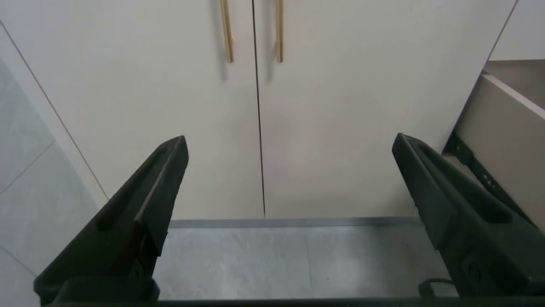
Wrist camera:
Input: What's the range from the camera to point 272,214?
Output: 75.8 cm.
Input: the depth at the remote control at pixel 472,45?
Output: No remote control in this image.
Input: Point to the double cupboard doors.
Output: 341,128
Input: Using depth, how far is point 258,273 from point 423,62?
Output: 63.5 cm.
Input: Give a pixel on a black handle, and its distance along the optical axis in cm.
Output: Black handle not visible.
